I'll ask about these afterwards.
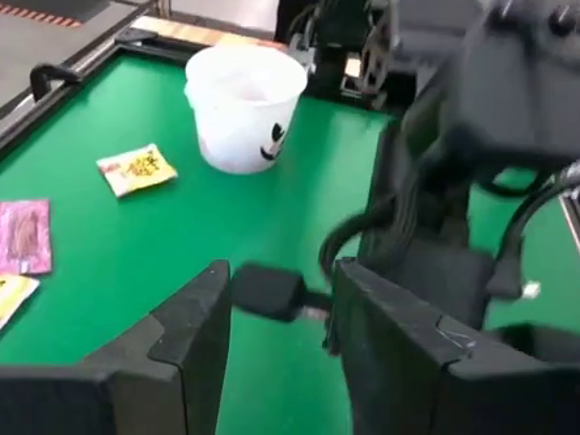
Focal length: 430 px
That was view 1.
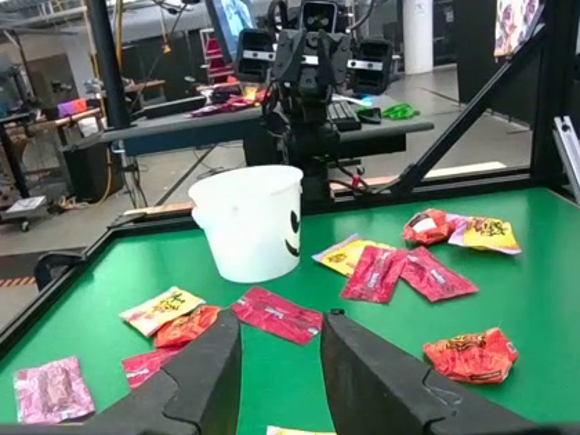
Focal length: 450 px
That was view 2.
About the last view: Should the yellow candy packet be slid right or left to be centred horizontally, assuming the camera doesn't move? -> Left.
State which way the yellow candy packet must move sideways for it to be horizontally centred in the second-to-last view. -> Right.
